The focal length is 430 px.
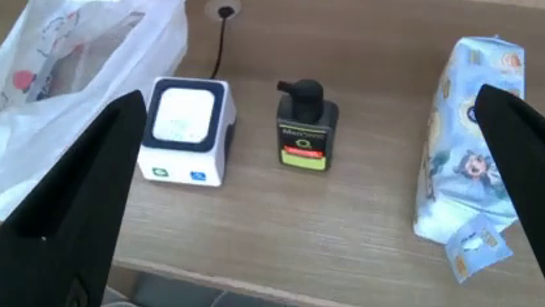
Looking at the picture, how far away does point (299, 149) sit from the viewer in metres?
0.47

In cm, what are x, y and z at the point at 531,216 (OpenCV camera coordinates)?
(5.6, 1.4, 9.3)

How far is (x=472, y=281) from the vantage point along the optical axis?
0.45 meters

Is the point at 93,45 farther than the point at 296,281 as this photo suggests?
Yes

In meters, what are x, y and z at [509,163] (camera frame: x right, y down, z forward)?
(0.056, 0.002, 0.101)

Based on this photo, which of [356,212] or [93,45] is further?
[93,45]

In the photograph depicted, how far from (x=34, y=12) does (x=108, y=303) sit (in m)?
0.85

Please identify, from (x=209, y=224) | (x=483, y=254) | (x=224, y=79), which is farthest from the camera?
(x=224, y=79)

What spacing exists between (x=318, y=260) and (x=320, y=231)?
32mm

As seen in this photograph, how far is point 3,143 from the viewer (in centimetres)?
42.0

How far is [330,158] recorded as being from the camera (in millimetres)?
490

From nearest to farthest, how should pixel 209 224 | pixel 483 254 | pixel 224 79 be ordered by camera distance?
pixel 483 254
pixel 209 224
pixel 224 79

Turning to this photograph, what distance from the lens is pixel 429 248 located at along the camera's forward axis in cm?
47.2

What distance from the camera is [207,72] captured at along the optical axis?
0.60 meters

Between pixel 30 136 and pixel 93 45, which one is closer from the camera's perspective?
pixel 30 136

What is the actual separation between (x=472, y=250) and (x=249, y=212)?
0.24 metres

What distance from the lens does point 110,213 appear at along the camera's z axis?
0.10m

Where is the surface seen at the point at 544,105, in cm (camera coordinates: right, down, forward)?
(36.2, -6.5, 55.6)

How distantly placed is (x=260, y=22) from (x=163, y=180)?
0.957ft

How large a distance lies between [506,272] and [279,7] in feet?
1.56

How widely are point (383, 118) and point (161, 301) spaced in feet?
2.82

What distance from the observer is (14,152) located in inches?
17.01

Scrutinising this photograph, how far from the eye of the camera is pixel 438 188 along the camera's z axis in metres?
0.40
